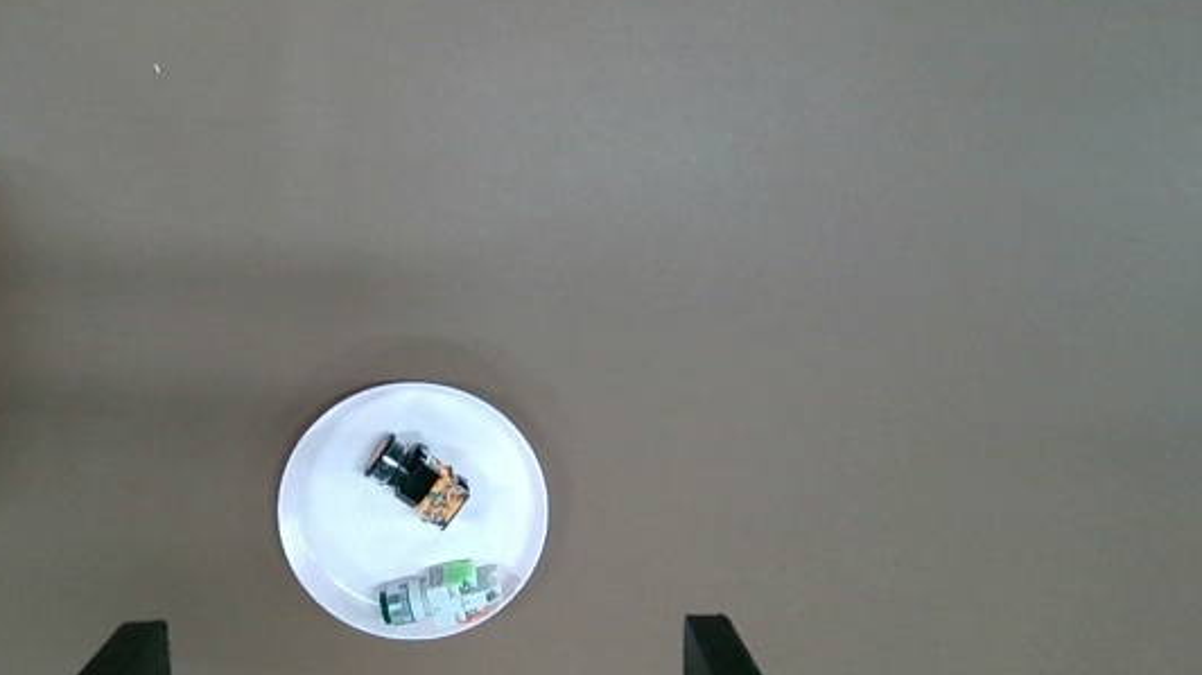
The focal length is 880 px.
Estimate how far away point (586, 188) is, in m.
0.587
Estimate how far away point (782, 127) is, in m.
0.586
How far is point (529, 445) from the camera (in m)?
0.612
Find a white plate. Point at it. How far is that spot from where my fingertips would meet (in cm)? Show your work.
Where the fingertips would meet: at (426, 635), depth ≈ 16.4 cm
White plate: at (351, 538), depth ≈ 61.4 cm
Ahead = object depth - fingertip depth = 61.4 - 16.4 = 45.0 cm
Right of the fingertips ≈ -8.2 cm
Down from the fingertips ≈ 9.6 cm
Total distance = √(ahead² + right² + down²) = √(45.0² + (-8.2)² + 9.6²) = 46.7 cm
